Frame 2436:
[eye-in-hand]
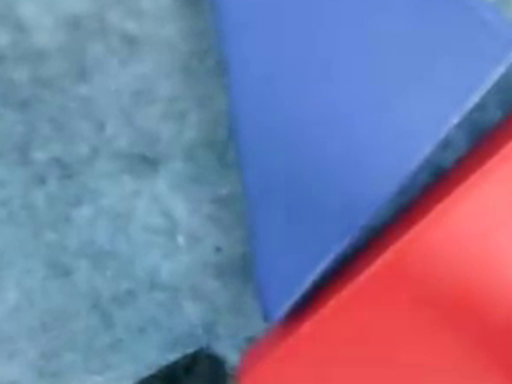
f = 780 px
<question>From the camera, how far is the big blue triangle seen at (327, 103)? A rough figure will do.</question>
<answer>90 mm</answer>
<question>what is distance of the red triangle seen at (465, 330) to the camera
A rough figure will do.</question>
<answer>97 mm</answer>
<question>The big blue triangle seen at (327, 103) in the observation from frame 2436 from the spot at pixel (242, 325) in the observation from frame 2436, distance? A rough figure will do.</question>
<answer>37 mm</answer>
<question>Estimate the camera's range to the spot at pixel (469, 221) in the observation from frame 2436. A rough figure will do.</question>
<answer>92 mm</answer>
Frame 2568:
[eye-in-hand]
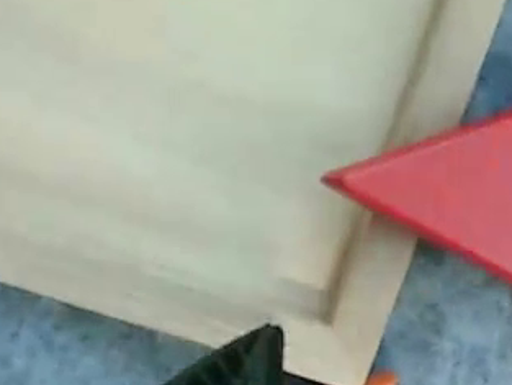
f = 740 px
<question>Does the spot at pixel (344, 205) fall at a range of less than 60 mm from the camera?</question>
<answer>no</answer>
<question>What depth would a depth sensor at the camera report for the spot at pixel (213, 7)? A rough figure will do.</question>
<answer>130 mm</answer>
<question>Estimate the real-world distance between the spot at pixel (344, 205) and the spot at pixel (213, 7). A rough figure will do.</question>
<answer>41 mm</answer>
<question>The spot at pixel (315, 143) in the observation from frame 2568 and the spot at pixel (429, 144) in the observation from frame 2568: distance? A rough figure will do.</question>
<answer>23 mm</answer>
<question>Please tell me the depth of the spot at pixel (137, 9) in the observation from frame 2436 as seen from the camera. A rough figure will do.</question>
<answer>97 mm</answer>
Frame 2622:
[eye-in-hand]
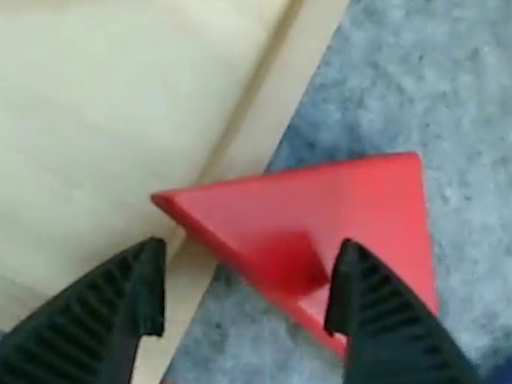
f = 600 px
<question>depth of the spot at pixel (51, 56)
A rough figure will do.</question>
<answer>116 mm</answer>
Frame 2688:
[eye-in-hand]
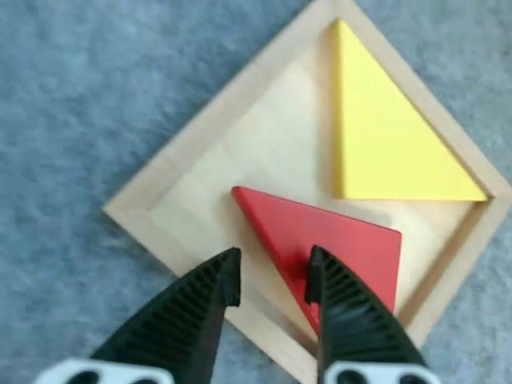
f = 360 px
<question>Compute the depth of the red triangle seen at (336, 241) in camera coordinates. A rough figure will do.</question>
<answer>127 mm</answer>
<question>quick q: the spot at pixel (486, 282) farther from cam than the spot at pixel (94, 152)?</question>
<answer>yes</answer>
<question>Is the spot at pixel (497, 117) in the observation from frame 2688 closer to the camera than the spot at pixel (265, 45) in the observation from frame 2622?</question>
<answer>no</answer>
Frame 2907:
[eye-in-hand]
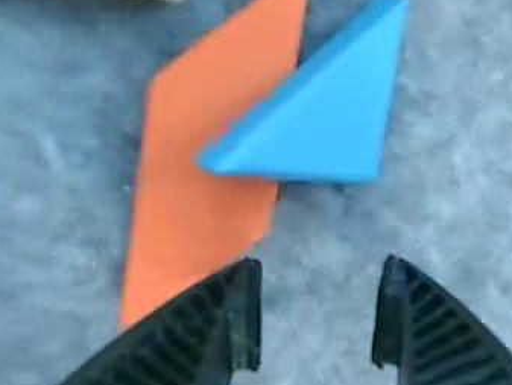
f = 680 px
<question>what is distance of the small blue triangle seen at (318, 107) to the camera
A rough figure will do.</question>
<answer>114 mm</answer>
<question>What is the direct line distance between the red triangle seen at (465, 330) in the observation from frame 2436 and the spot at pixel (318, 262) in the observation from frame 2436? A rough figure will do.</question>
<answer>20 mm</answer>
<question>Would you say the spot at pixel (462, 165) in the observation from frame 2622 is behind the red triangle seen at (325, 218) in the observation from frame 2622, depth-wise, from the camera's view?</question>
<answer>yes</answer>
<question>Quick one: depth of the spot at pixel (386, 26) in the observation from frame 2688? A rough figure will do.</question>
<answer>152 mm</answer>
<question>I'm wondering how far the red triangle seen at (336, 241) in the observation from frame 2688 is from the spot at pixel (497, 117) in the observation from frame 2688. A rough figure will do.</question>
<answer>107 mm</answer>
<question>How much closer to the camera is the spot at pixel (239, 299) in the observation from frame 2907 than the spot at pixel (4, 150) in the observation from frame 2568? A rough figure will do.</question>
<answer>22 mm</answer>
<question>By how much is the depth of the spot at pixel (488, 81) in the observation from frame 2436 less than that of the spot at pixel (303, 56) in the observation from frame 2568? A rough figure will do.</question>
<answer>44 mm</answer>
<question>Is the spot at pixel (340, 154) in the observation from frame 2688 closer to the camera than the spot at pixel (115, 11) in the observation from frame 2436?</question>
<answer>no</answer>
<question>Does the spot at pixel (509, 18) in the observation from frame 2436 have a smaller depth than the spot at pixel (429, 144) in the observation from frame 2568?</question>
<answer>yes</answer>
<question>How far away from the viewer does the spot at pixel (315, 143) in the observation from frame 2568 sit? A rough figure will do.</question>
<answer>133 mm</answer>
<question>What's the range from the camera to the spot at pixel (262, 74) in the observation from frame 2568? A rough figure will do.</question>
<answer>132 mm</answer>
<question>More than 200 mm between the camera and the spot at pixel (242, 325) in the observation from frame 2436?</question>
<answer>no</answer>
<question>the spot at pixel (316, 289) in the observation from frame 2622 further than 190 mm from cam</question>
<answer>no</answer>
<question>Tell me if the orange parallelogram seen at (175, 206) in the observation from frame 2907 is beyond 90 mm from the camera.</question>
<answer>yes</answer>
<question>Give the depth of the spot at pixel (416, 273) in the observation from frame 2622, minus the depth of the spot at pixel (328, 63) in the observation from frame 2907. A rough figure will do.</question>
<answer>27 mm</answer>
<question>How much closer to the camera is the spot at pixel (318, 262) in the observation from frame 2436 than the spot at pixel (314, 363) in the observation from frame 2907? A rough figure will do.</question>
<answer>43 mm</answer>
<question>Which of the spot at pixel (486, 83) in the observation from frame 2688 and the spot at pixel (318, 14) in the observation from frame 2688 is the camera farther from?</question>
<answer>the spot at pixel (486, 83) in the observation from frame 2688</answer>
